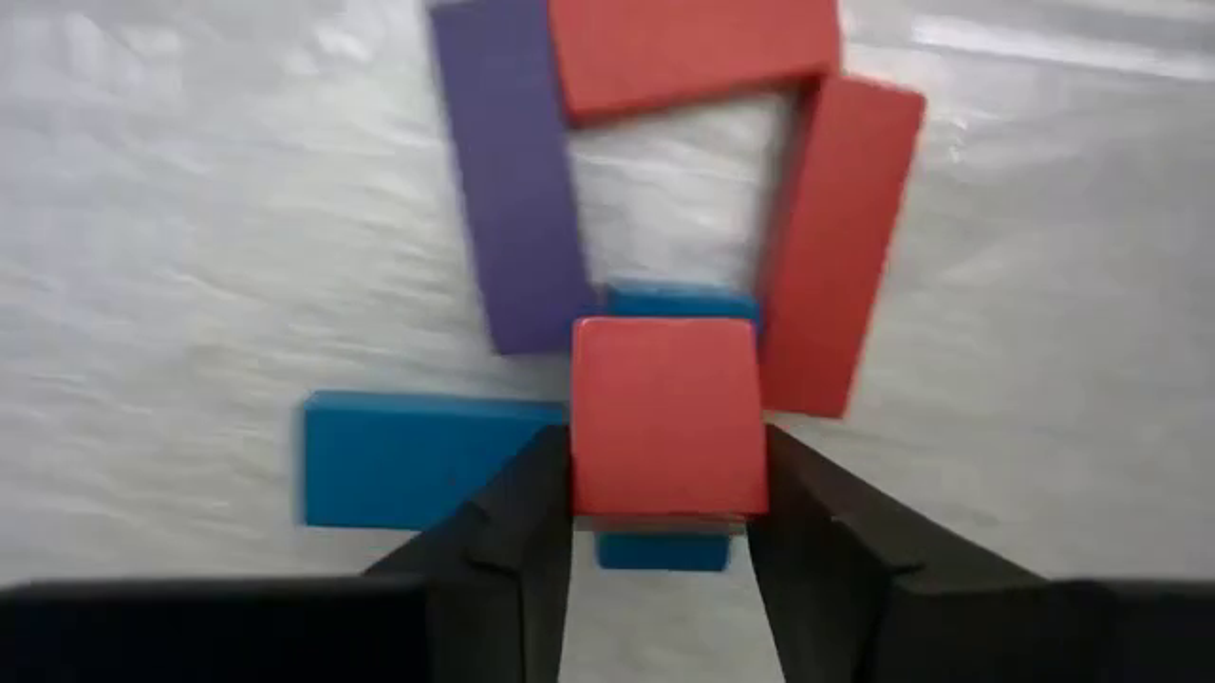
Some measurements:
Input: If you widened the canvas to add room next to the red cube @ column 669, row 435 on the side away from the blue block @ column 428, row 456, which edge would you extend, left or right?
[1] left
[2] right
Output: 2
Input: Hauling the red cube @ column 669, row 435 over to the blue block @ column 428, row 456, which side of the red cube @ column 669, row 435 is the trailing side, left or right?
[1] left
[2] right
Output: 2
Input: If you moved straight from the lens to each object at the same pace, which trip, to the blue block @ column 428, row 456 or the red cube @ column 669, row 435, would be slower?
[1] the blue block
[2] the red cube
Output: 1
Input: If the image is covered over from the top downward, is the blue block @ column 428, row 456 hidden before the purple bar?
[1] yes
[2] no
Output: 2
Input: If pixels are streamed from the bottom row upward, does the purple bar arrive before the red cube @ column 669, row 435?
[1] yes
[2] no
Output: 2
